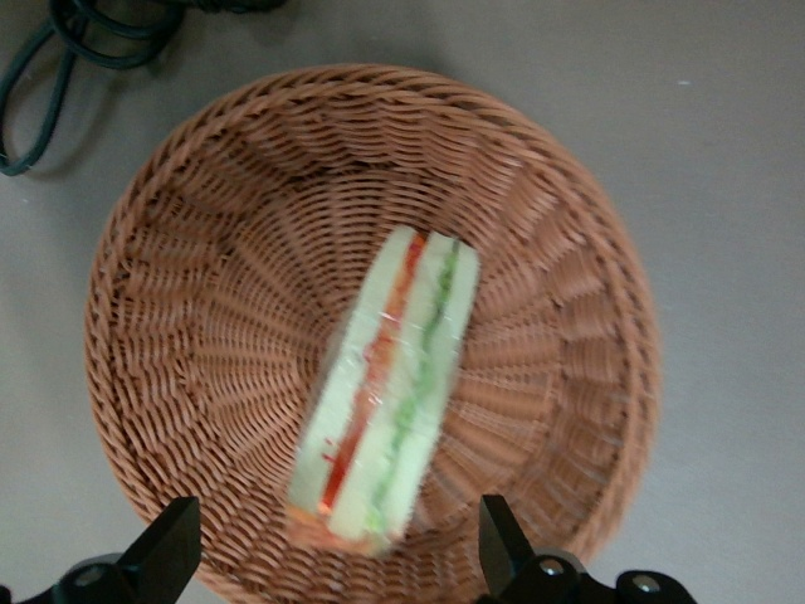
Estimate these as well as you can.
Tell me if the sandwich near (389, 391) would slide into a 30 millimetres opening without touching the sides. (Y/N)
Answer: N
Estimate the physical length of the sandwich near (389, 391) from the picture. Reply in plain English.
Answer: The longest side of the sandwich near (389, 391) is approximately 153 millimetres.
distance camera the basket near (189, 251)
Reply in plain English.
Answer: The estimated depth of the basket near (189, 251) from the camera is 274 millimetres.
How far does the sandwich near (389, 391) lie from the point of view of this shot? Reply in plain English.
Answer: The sandwich near (389, 391) is at a depth of 207 millimetres.
